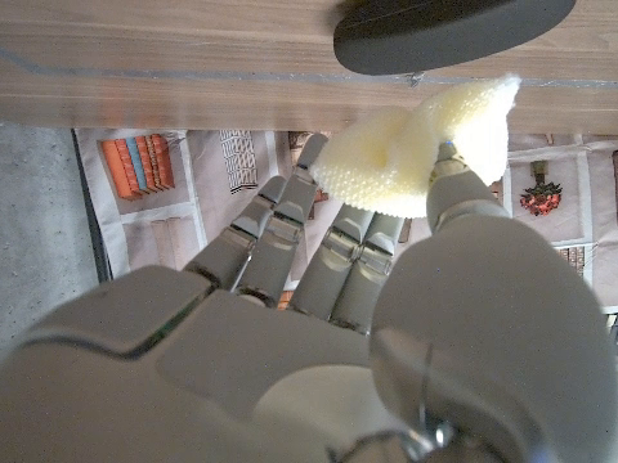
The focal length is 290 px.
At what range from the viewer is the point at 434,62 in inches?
8.64

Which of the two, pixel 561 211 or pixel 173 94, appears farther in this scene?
pixel 561 211

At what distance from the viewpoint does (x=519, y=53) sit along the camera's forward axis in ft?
0.893

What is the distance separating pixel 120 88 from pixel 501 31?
41.6cm

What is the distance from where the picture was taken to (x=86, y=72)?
1.126 ft

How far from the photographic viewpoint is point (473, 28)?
7.13 inches

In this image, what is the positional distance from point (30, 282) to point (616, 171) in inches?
48.19

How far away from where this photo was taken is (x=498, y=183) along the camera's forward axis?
604mm

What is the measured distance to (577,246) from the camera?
1.973 feet

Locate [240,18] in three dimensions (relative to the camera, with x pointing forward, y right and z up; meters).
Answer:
(0.237, -0.053, 0.155)

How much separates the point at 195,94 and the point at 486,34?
0.349 meters

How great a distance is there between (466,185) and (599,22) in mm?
278

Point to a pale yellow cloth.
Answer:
[419,142]

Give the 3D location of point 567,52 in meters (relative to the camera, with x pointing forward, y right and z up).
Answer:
(0.267, 0.257, 0.165)

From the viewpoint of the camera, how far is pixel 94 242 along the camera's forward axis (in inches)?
25.46

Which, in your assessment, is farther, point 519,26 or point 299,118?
point 299,118

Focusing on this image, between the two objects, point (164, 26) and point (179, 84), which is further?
point (179, 84)

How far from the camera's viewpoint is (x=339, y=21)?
234 millimetres
